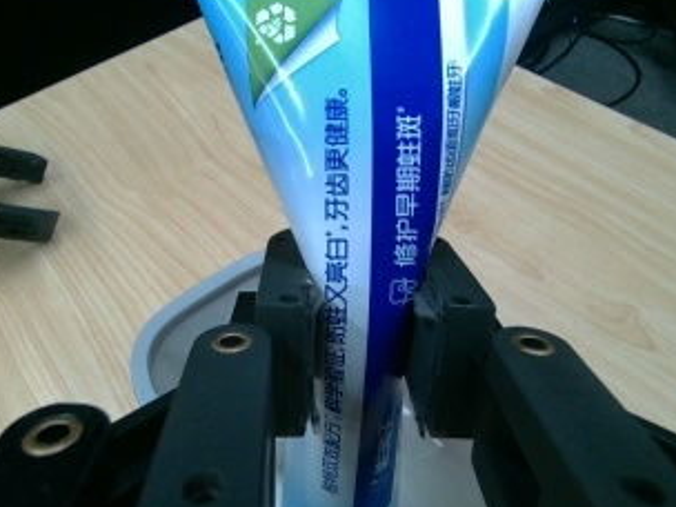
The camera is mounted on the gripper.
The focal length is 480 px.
The toothpaste tube near (379, 152) to point (196, 247), how far (inches)? Return JSON.
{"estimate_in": 10.7}

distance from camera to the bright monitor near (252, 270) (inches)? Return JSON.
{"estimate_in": null}

